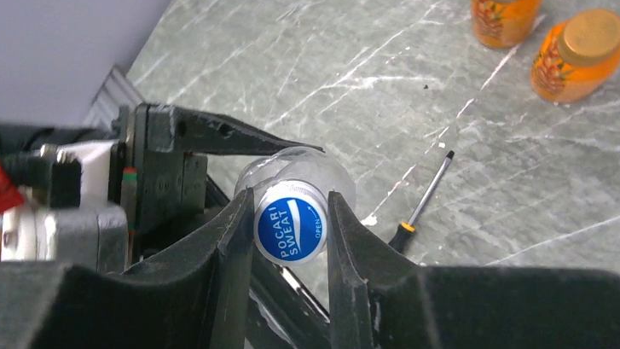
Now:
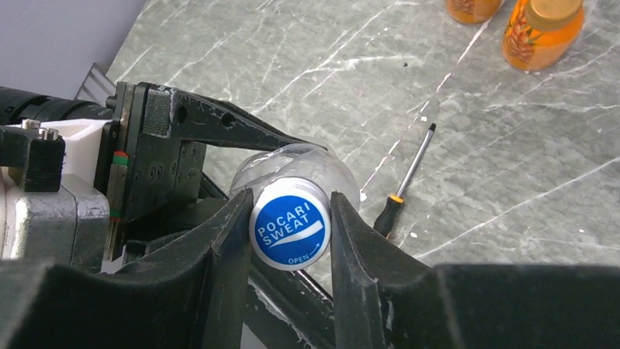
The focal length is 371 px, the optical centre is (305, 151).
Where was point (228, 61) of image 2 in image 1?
[245, 70]
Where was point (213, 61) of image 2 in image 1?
[230, 69]
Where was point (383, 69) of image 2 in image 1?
[402, 90]
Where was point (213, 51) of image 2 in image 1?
[231, 60]
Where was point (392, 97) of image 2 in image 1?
[410, 120]
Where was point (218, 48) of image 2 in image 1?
[236, 57]
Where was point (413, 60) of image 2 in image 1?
[434, 82]
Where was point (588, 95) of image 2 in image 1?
out of view
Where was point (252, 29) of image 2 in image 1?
[271, 40]
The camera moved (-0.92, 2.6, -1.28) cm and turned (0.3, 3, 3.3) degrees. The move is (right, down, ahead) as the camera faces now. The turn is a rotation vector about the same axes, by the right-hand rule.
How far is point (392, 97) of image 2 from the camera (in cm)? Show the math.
Same point in image 1: (410, 120)
Lens distortion: small
Corrected for the turn = (410, 120) rotated by (-0.3, -3, -3.3) degrees = (387, 117)
Parallax in y = 117 - 97 = 20 px
Pixels from centre = 117 - 151 = -34 px
Depth = (focal length * move down - pixels from centre * move ahead) / parallax = (371 * 2.6 - (-34) * (-1.28)) / 20 = (964.6 - 43.52) / 20 = 921.08 / 20 = 46.1 cm
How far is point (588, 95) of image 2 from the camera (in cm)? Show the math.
Same point in image 1: out of view, so can't triangulate
Estimated depth ~ 39.0 cm
